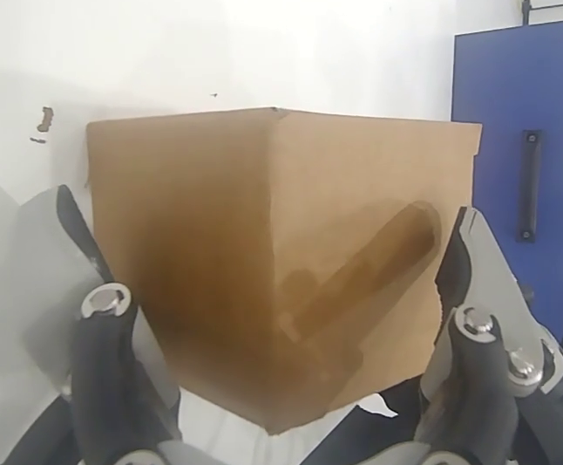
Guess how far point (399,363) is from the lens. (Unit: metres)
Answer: About 0.133 metres.
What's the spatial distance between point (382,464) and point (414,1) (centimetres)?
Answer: About 43.8 centimetres.
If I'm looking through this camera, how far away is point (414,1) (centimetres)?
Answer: About 39.4 centimetres.
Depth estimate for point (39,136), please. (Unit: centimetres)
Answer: About 12.9 centimetres.
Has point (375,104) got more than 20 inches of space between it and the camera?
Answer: No.
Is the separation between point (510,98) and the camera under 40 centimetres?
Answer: No.
